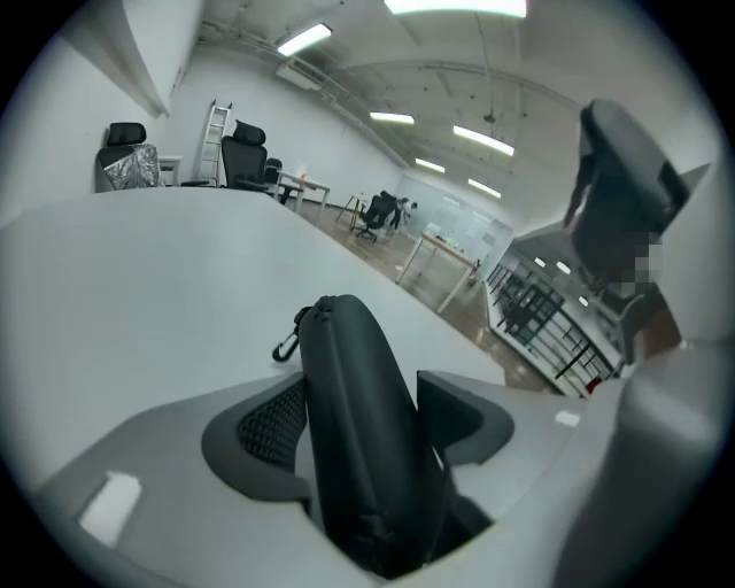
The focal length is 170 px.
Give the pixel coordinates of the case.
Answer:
[350,402]

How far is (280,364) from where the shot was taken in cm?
15.3

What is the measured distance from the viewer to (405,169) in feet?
18.886

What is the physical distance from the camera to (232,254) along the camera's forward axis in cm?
25.1

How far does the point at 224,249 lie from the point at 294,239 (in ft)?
0.530

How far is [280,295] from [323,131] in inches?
215.18

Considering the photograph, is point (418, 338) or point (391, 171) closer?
point (418, 338)

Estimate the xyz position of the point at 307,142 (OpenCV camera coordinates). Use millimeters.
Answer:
(-1447, -3810, 3557)

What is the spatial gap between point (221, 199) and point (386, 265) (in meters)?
2.587

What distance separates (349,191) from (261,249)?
19.853 feet

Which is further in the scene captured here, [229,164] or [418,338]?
[229,164]

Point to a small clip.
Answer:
(285,346)

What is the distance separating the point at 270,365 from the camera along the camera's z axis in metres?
0.148

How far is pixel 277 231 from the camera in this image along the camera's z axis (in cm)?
38.5

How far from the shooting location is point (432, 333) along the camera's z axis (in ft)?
0.921

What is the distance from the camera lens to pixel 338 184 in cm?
496.1

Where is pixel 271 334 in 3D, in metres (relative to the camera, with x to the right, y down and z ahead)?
(-0.101, 0.049, 0.174)

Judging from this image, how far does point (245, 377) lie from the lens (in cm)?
12.7

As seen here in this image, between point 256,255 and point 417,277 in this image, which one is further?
point 417,277
